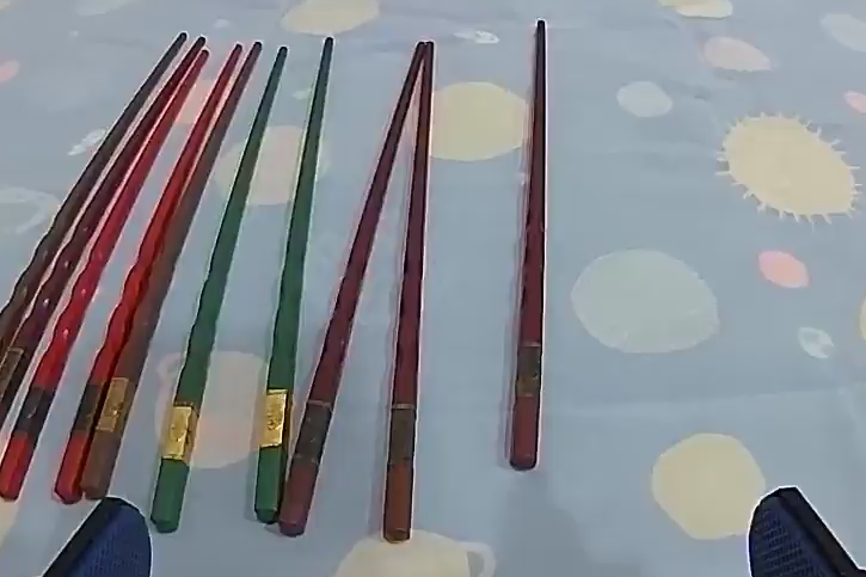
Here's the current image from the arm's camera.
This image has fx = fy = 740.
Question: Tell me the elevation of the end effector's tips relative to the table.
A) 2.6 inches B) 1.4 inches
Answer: A

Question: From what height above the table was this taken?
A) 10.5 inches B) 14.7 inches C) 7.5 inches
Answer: C

